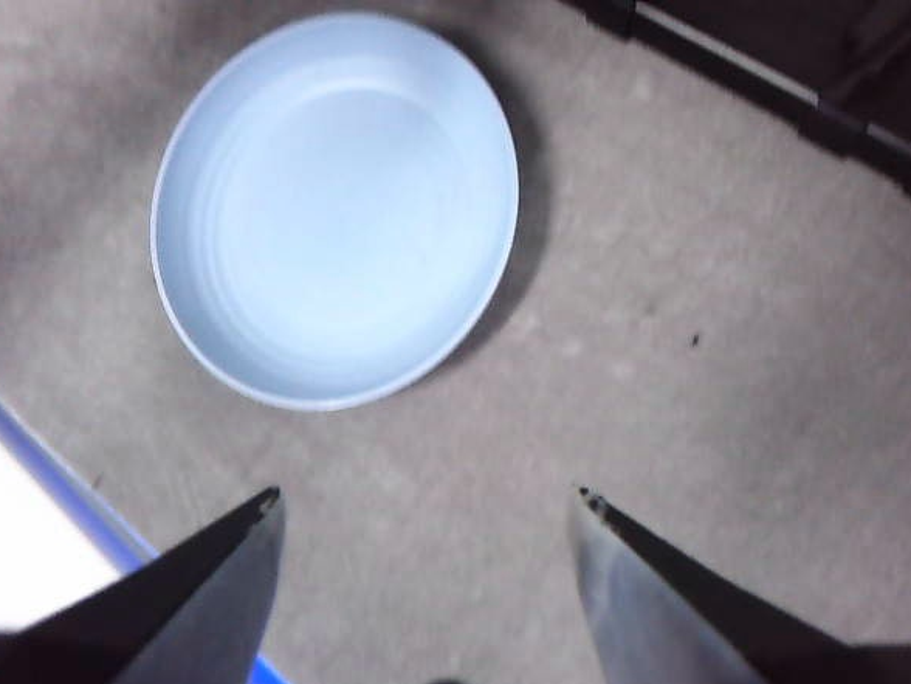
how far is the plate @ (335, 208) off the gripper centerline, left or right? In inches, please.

Left 2.2 in.

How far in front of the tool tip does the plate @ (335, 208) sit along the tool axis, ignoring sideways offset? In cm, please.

26.8 cm.

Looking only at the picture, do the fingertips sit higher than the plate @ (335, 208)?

No.

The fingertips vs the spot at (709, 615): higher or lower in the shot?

Higher.

